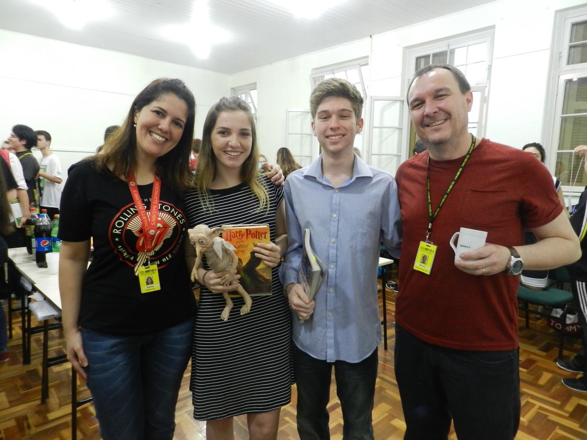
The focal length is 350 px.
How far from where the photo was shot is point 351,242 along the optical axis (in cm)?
141

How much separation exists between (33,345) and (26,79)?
5680 millimetres

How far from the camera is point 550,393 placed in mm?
2701

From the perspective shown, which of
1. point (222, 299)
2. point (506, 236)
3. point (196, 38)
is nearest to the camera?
point (506, 236)

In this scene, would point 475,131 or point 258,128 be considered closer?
point 475,131

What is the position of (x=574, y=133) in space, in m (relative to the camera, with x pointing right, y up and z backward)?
(3.53, 1.09, -4.43)

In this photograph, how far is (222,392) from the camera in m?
1.44

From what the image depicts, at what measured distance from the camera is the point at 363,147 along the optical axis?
21.6 ft

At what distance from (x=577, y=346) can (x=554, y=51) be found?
3.48 meters

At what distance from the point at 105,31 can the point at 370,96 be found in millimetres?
4911

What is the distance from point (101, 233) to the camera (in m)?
1.26

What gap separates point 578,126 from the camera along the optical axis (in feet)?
14.4

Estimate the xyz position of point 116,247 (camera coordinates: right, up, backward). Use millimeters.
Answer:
(-634, -97, -1264)

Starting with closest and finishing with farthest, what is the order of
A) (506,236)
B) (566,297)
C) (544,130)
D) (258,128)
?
(506,236)
(566,297)
(544,130)
(258,128)

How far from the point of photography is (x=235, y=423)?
2.32m

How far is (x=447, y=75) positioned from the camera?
129cm

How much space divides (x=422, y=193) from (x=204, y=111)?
8.39 m

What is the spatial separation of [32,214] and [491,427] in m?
3.58

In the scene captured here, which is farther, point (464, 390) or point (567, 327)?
point (567, 327)

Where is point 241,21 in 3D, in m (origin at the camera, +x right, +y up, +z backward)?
(-0.84, 3.20, -5.69)

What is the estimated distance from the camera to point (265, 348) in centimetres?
147

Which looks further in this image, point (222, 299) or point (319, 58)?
point (319, 58)

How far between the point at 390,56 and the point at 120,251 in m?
6.06
